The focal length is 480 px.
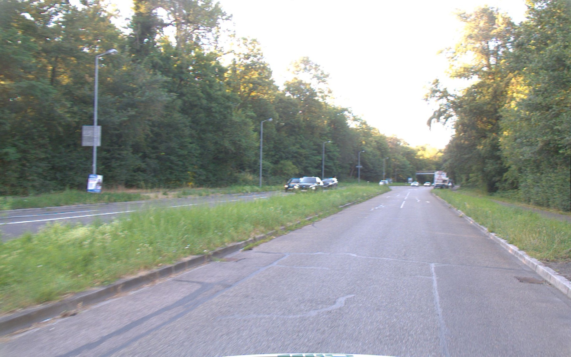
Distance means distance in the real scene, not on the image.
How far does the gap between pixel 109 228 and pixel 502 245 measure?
9643 millimetres

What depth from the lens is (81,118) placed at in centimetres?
2698

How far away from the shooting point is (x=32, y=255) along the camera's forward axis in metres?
6.86

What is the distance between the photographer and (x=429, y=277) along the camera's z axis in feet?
26.5

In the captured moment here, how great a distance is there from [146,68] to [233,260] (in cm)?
2868

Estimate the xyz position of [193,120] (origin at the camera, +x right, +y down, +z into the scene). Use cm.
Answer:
(-885, -479, 4403)

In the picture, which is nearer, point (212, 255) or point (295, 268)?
point (295, 268)

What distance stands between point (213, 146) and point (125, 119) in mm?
18272

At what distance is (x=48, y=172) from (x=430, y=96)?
137ft

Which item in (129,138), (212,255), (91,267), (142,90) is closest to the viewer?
(91,267)

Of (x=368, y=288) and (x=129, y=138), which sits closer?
(x=368, y=288)

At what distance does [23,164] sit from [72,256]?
21.3m

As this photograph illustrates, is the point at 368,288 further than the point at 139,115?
No

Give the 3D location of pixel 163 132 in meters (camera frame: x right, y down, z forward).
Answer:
(-10.03, -3.28, 38.13)

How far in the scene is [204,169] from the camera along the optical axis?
4685 centimetres

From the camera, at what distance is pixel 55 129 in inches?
1017

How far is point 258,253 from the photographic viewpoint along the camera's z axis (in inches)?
399

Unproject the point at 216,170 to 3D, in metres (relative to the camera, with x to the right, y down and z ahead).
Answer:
(-7.70, -0.57, 49.99)

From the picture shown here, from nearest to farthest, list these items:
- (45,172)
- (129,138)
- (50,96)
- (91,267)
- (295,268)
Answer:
(91,267) < (295,268) < (50,96) < (45,172) < (129,138)

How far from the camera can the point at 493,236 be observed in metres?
14.3

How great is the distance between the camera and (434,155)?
57.2m

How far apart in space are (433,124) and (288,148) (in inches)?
986

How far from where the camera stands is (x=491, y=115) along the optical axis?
51.1 m
